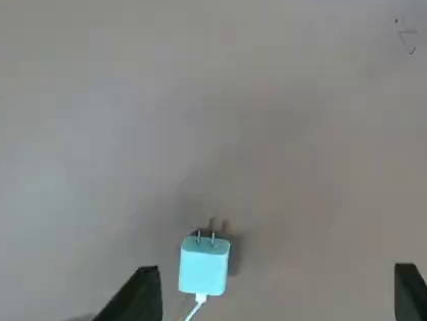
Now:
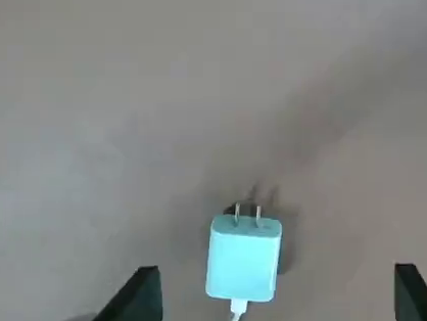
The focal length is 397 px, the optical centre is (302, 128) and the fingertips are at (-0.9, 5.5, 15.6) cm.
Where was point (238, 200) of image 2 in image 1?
[200, 227]
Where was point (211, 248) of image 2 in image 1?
[182, 261]
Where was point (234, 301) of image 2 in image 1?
[198, 294]
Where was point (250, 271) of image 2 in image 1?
[207, 276]
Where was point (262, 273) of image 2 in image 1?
[216, 277]
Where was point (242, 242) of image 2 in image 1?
[202, 257]
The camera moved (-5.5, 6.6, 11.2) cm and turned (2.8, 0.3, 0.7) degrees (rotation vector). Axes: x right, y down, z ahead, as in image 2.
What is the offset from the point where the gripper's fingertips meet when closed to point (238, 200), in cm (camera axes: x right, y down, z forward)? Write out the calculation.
Match in image 1: (200, 227)
Lens distortion: small
With the camera's turn undone = (200, 227) rotated by (-2.8, -0.3, -0.7) degrees = (198, 249)
Shift in y = 249 - 200 = 49 px
Pixels from centre = 249 - 128 = 121 px
Depth = (focal length · move down - pixels from centre · move ahead) / shift = (397 · 6.6 - 121 · 11.2) / 49 = (2620.2 - 1355.2) / 49 = 1265 / 49 = 25.8 cm
Right of the camera = (x - centre x) · depth / focal length = (238 - 302) · 25.8 / 397 = -4.2 cm
Down from the camera = (y - centre y) · depth / focal length = (200 - 128) · 25.8 / 397 = 4.7 cm
From the fingertips = (right, down, depth) - fingertips = (-4.2, 4.7, 25.8) - (-0.9, 5.5, 15.6) = (-3.3, -0.8, 10.2) cm
Would closing now pinch that exact spot? no
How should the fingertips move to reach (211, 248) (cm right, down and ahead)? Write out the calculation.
Match in image 1: (182, 261)
Lens distortion: small
With the camera's turn undone = (182, 261) rotated by (-2.8, -0.3, -0.7) degrees = (179, 285)
Shift in y = 285 - 248 = 37 px
Pixels from centre = 285 - 128 = 157 px
Depth = (focal length · move down - pixels from centre · move ahead) / shift = (397 · 6.6 - 157 · 11.2) / 37 = (2620.2 - 1758.4) / 37 = 861.8 / 37 = 23.3 cm
Right of the camera = (x - centre x) · depth / focal length = (211 - 302) · 23.3 / 397 = -5.3 cm
Down from the camera = (y - centre y) · depth / focal length = (248 - 128) · 23.3 / 397 = 7.0 cm
From the fingertips = (right, down, depth) - fingertips = (-5.3, 7.0, 23.3) - (-0.9, 5.5, 15.6) = (-4.4, 1.5, 7.7) cm
Would closing now pinch that exact spot? no
